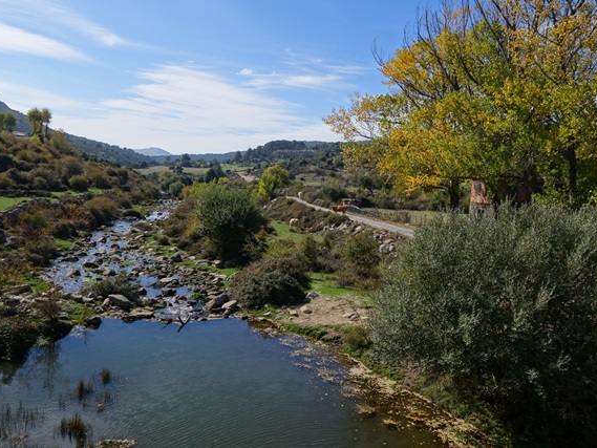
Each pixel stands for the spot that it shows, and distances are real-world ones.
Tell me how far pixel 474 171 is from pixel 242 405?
13.5 meters

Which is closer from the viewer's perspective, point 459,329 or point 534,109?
point 459,329

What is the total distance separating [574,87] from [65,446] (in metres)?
20.1

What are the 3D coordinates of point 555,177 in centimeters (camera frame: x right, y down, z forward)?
(1187, -213, 1888)

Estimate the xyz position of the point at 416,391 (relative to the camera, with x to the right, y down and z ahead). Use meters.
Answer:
(3.83, 5.47, 13.40)

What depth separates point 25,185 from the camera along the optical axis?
5593 cm

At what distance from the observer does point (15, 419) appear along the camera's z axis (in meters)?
11.6

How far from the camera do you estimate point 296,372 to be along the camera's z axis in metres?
15.0

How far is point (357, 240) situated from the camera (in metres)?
25.8

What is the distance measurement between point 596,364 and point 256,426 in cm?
869

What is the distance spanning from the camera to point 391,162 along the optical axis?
856 inches

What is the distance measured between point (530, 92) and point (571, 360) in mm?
11247

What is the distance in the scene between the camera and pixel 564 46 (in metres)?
15.9

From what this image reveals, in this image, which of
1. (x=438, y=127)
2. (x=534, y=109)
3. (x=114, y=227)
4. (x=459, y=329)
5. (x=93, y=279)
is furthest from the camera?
(x=114, y=227)

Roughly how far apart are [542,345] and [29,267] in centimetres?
2737

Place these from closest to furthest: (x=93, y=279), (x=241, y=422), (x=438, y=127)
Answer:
(x=241, y=422), (x=438, y=127), (x=93, y=279)

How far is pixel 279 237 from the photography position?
128 feet

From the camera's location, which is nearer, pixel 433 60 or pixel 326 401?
pixel 326 401

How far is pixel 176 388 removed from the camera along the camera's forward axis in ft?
44.7

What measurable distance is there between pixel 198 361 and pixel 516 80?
55.3 feet

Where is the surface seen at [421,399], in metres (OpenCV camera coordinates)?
(3.87, 5.53, 12.97)

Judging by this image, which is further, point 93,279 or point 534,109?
point 93,279

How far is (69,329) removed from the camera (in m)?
18.3
